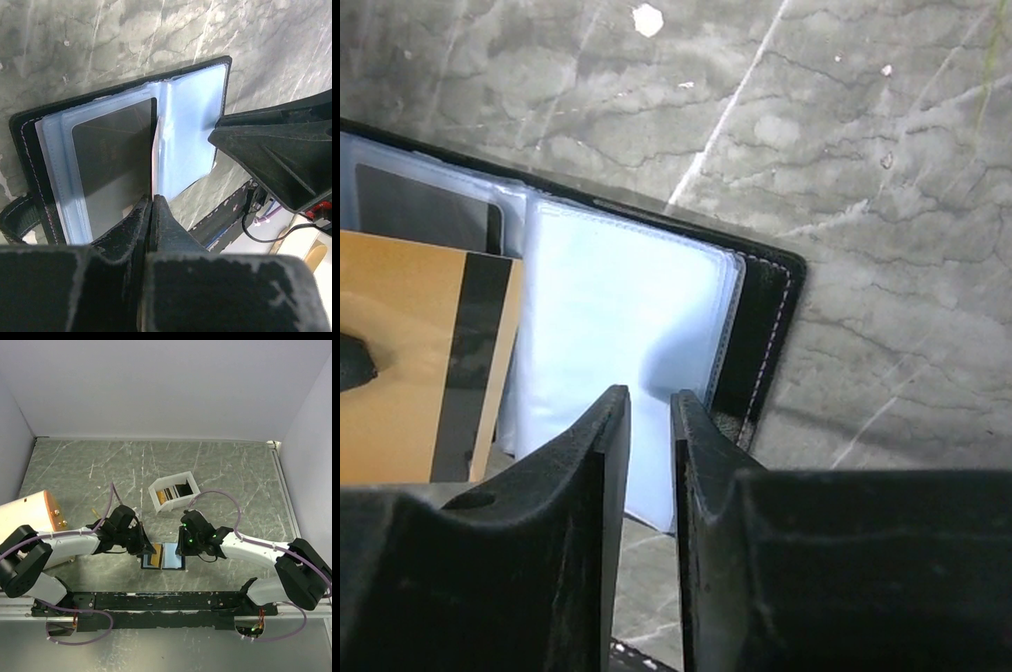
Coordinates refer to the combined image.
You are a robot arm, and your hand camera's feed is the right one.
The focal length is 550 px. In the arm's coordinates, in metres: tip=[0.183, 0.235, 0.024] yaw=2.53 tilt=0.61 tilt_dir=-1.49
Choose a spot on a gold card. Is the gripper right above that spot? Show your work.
Gold card: at (409, 350)
Going straight down, the gripper lands at: (673, 379)
Offset right in the picture ≈ -0.072 m
Offset up in the picture ≈ 0.007 m
Picture right, in the arm's axes = (cos(yaw), sin(yaw)) = (cos(2.53), sin(2.53)) = (-0.819, 0.574)
Picture up, in the arm's axes = (-sin(yaw), cos(yaw)) = (-0.574, -0.819)
Move = offset right × picture right + offset up × picture up = -0.072 × (-0.819, 0.574) + 0.007 × (-0.574, -0.819) = (0.055, -0.047) m
New position = tip + move = (0.183, 0.235) + (0.055, -0.047) = (0.238, 0.188) m
Distance to move = √(0.055² + (-0.047)²) = 0.072 m
Lined up (within 0.02 m)? 0.072 ≥ 0.02, so no
